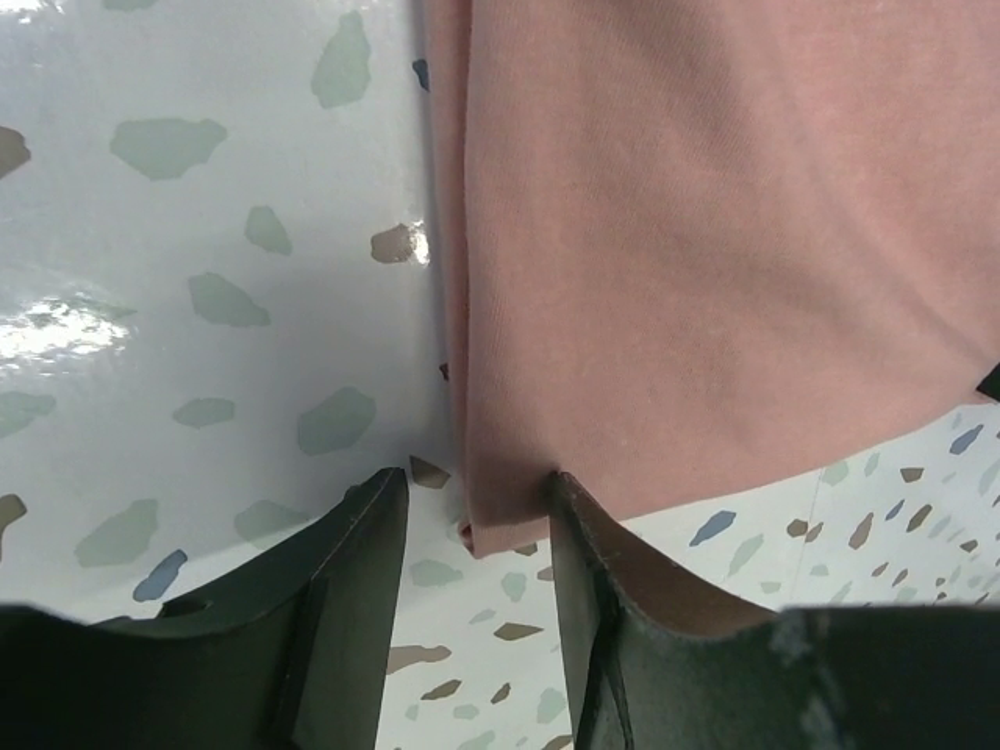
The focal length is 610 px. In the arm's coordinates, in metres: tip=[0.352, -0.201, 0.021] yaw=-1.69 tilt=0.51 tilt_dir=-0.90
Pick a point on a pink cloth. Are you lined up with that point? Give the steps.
Pink cloth: pixel (721, 210)
Spot straight below the gripper: (476, 480)
Gap right in the image ≈ 0.053 m
Gap up in the image ≈ 0.063 m
Image right, in the arm's axes = (cos(yaw), sin(yaw)) = (cos(-1.69), sin(-1.69)) = (-0.119, -0.993)
Image up, in the arm's axes = (-sin(yaw), cos(yaw)) = (0.993, -0.119)
Move = gap right · image right + gap up · image up = 0.053 · (-0.119, -0.993) + 0.063 · (0.993, -0.119) = (0.056, -0.060) m
Target = tip + move = (0.352, -0.201) + (0.056, -0.060) = (0.408, -0.261) m
Length of the move = √(0.056² + (-0.060)²) = 0.082 m
Lined up (within 0.02 m)? 0.082 ≥ 0.02, so no
